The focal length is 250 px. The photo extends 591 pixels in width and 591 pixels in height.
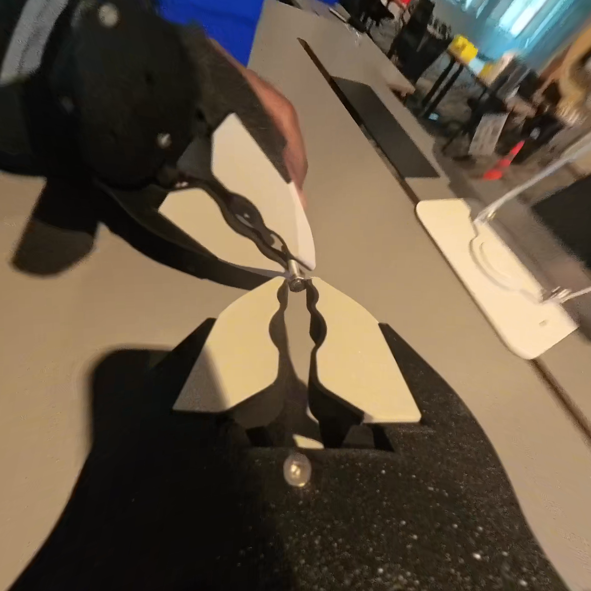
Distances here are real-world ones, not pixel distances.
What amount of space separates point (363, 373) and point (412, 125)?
566mm

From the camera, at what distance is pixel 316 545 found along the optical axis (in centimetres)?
4.0

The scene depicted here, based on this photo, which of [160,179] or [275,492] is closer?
[275,492]

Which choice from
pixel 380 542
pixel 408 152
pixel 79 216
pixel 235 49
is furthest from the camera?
pixel 408 152

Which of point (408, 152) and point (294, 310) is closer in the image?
point (294, 310)

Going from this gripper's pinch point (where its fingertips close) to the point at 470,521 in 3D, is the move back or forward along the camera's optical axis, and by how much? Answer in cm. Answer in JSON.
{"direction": "back", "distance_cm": 10.1}

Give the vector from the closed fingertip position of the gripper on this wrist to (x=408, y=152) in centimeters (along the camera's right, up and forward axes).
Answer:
(18.5, 22.4, 26.5)

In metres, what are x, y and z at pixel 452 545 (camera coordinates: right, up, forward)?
(0.025, -0.040, 0.040)

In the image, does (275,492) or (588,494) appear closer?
(275,492)

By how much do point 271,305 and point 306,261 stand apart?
63 millimetres

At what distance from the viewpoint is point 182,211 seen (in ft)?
0.450

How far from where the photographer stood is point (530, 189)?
4150 mm

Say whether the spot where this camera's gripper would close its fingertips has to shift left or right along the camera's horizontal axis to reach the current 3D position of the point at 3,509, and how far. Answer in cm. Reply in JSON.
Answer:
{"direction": "left", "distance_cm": 12.6}

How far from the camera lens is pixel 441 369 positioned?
0.728ft

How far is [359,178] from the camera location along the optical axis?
12.65 inches

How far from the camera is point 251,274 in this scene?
20.2cm

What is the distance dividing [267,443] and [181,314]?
0.328ft

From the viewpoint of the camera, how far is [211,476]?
0.155ft

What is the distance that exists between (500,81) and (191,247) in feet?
14.595

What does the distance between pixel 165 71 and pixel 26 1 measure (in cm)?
4.5

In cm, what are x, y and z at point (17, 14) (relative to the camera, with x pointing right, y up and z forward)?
(-7.4, 7.5, 6.6)

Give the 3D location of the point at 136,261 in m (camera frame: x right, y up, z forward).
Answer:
(-0.112, 0.024, 0.176)

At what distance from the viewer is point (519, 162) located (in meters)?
4.496

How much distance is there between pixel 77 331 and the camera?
0.477 feet

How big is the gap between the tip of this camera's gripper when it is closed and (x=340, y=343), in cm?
6.8

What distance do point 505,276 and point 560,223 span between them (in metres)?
2.398

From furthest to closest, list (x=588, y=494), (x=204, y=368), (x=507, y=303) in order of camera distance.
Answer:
(x=507, y=303), (x=588, y=494), (x=204, y=368)
